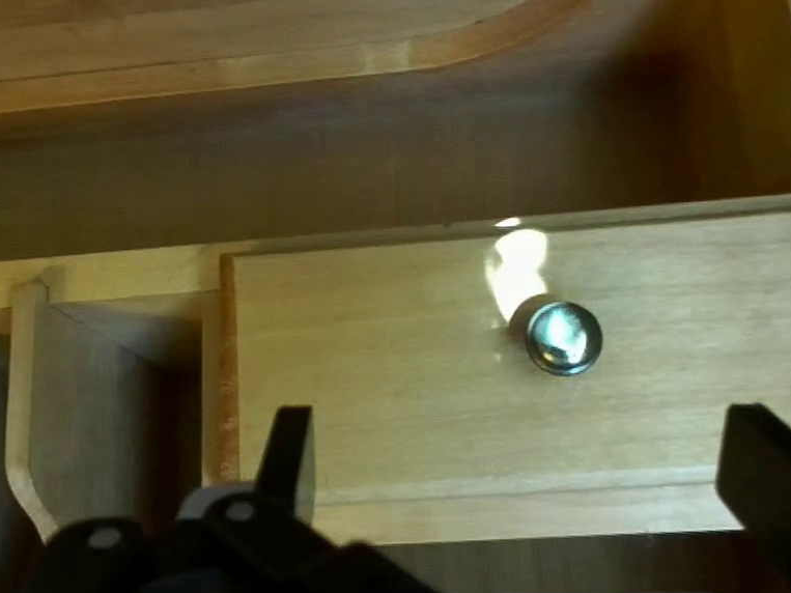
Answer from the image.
vertically in the picture, does the drawer at x=479, y=449 go down or up to reach the small round shiny knob at x=562, y=338? -> up
Is the small round shiny knob at x=562, y=338 over 0.04 m across? (yes/no) -> no
